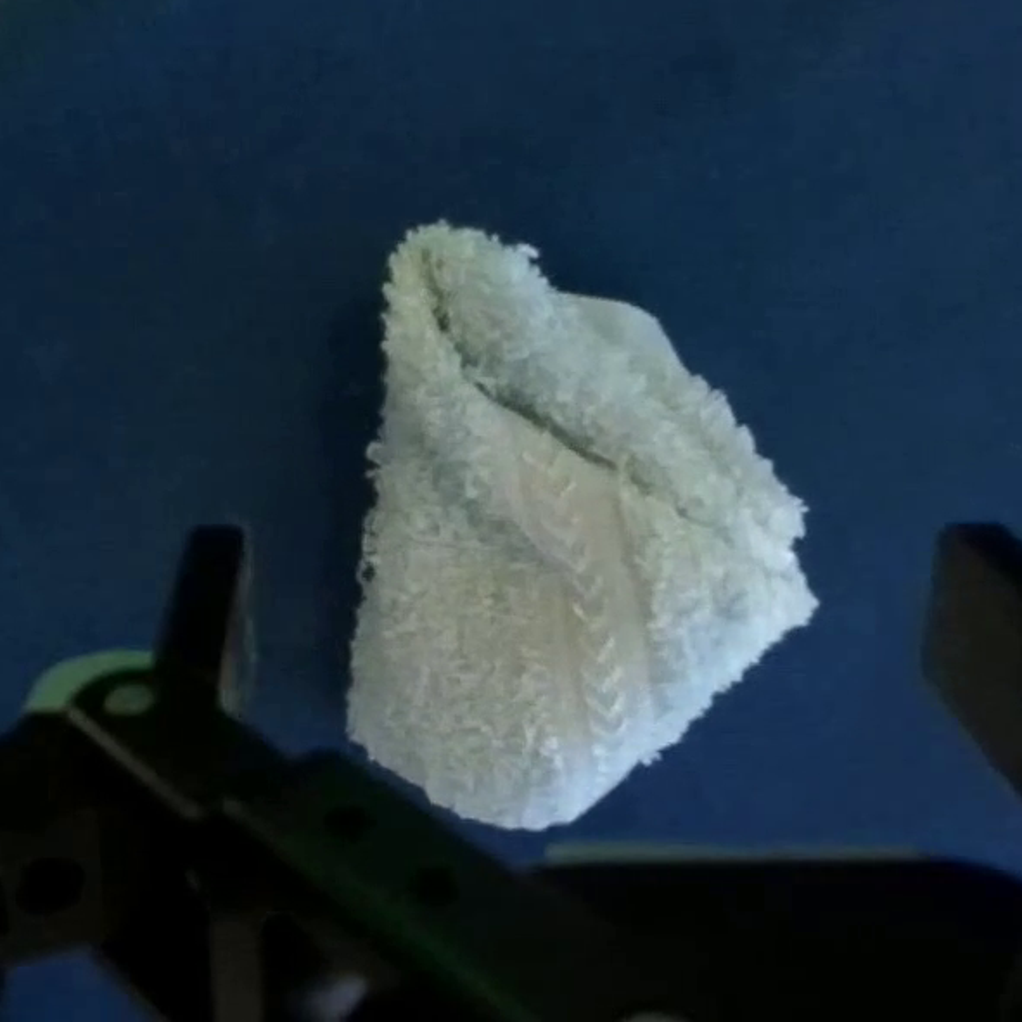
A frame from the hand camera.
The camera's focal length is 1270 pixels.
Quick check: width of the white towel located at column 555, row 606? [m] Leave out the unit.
0.077
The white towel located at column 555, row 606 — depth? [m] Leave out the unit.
0.217
